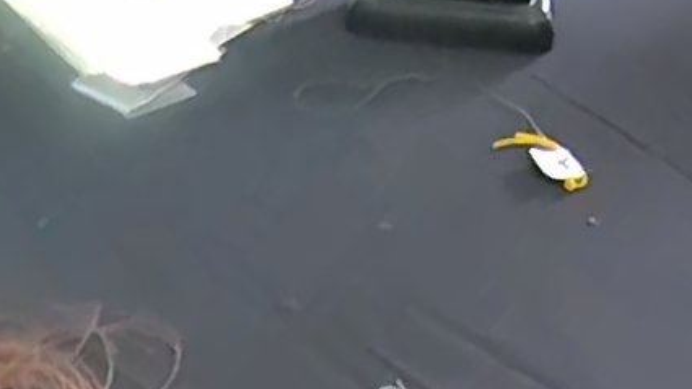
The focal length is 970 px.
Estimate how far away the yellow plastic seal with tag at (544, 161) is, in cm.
42.7
